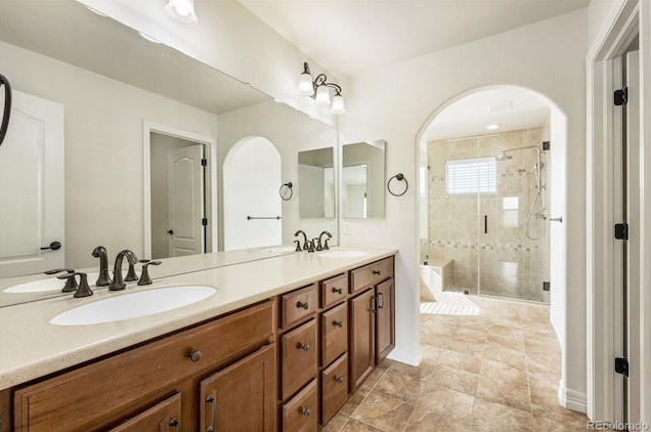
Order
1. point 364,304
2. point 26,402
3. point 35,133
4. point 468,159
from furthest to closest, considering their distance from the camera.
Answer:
point 468,159 → point 364,304 → point 35,133 → point 26,402

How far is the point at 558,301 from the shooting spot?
9.30 ft

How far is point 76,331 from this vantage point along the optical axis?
74 cm

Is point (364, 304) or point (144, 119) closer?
point (144, 119)

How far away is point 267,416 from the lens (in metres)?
1.17

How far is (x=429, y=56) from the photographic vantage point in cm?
231

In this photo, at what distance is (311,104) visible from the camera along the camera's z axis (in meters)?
2.42

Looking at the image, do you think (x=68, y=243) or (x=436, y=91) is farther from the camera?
(x=436, y=91)

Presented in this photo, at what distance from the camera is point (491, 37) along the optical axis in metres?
2.09

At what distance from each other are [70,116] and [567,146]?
257 centimetres

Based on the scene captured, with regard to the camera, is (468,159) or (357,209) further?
(468,159)

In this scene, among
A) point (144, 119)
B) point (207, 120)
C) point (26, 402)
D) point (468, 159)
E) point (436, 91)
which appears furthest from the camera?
point (468, 159)

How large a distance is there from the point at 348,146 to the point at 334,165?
0.21 metres

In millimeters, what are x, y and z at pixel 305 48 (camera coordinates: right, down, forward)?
(-151, -1263, 2225)

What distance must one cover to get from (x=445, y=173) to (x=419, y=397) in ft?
12.0

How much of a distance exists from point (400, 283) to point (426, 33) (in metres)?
1.86

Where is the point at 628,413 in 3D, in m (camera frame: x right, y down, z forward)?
(1.63, 1.06, 1.58)

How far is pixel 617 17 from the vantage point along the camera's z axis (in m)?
1.33

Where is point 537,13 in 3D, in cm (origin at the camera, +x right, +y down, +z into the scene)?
(134, -127, 186)

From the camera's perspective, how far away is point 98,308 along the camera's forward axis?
1.02 m

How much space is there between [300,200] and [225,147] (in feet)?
2.68

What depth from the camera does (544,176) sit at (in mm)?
3957

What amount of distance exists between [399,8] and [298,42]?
74 cm
